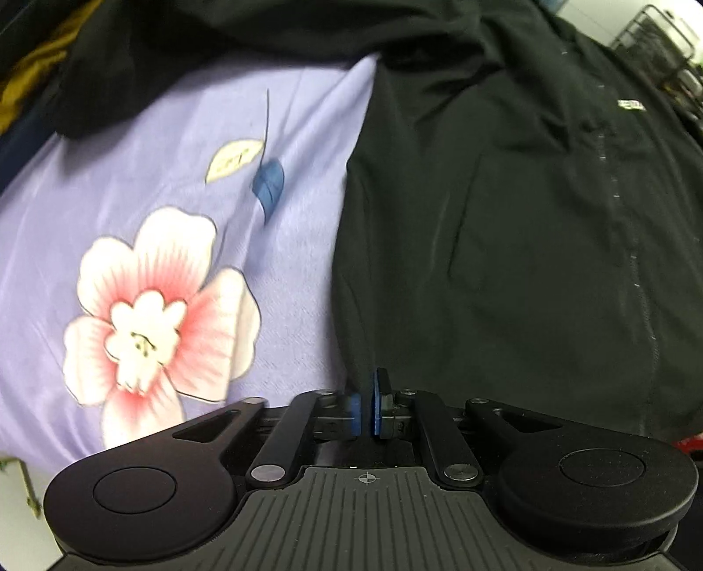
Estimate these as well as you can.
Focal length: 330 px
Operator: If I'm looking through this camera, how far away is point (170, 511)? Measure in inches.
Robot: ~1.7 in
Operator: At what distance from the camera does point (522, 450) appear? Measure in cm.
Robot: ~6.2 cm
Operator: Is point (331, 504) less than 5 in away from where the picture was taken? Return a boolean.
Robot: True
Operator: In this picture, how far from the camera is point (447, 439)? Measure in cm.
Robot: ~7.6 cm
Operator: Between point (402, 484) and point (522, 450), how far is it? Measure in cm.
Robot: ~2.8 cm
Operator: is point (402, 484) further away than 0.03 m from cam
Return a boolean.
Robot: True
